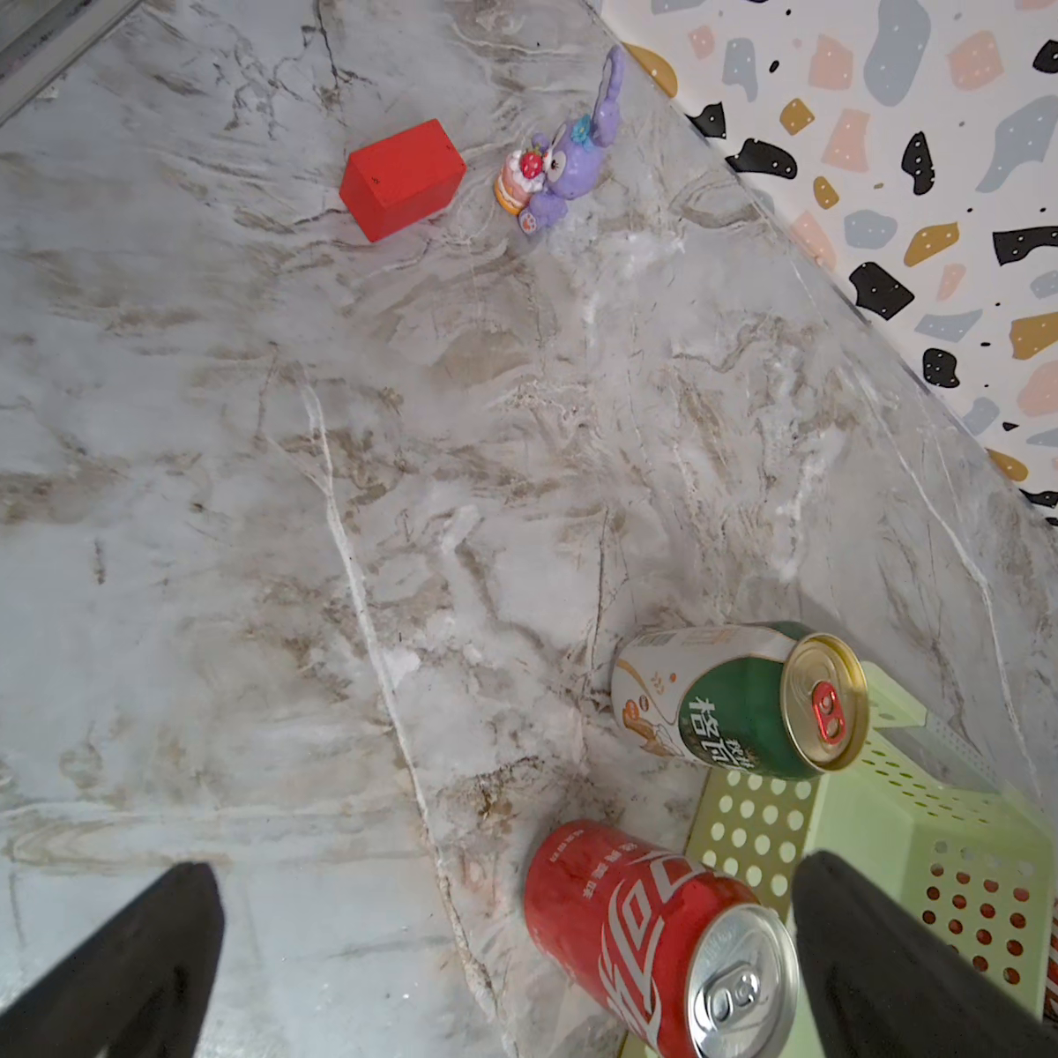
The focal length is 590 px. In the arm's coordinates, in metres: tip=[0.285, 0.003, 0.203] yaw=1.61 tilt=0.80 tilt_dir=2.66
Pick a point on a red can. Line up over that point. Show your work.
Red can: at (659, 931)
Going straight down, the gripper lands at: (307, 760)
Gap right in the image ≈ 0.108 m
Gap up in the image ≈ -0.050 m
Image right, in the arm's axes = (cos(yaw), sin(yaw)) = (cos(1.61), sin(1.61)) = (-0.039, 0.999)
Image up, in the arm's axes = (-sin(yaw), cos(yaw)) = (-0.999, -0.039)
Move = gap right × image right + gap up × image up = 0.108 × (-0.039, 0.999) + (-0.050) × (-0.999, -0.039) = (0.046, 0.110) m
New position = tip + move = (0.285, 0.003) + (0.046, 0.110) = (0.331, 0.113) m
Distance to move = √(0.046² + 0.110²) = 0.119 m
Lined up to begin with (within 0.02 m)? 0.119 ≥ 0.02, so no
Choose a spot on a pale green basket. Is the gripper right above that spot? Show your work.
Pale green basket: at (952, 843)
Going straight down, the gripper lands at: (307, 760)
Gap right in the image ≈ 0.402 m
Gap up in the image ≈ -0.065 m
Image right, in the arm's axes = (cos(yaw), sin(yaw)) = (cos(1.61), sin(1.61)) = (-0.039, 0.999)
Image up, in the arm's axes = (-sin(yaw), cos(yaw)) = (-0.999, -0.039)
Move = gap right × image right + gap up × image up = 0.402 × (-0.039, 0.999) + (-0.065) × (-0.999, -0.039) = (0.049, 0.404) m
New position = tip + move = (0.285, 0.003) + (0.049, 0.404) = (0.334, 0.407) m
Distance to move = √(0.049² + 0.404²) = 0.407 m
Lined up (within 0.02 m)? 0.407 ≥ 0.02, so no
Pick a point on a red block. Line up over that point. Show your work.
Red block: at (406, 170)
Going straight down, the gripper lands at: (307, 760)
Gap right in the image ≈ 0.024 m
Gap up in the image ≈ 0.263 m
Image right, in the arm's axes = (cos(yaw), sin(yaw)) = (cos(1.61), sin(1.61)) = (-0.039, 0.999)
Image up, in the arm's axes = (-sin(yaw), cos(yaw)) = (-0.999, -0.039)
Move = gap right × image right + gap up × image up = 0.024 × (-0.039, 0.999) + 0.263 × (-0.999, -0.039) = (-0.264, 0.014) m
New position = tip + move = (0.285, 0.003) + (-0.264, 0.014) = (0.021, 0.017) m
Distance to move = √((-0.264)² + 0.014²) = 0.264 m
Lined up to begin with (within 0.02 m)? 0.264 ≥ 0.02, so no
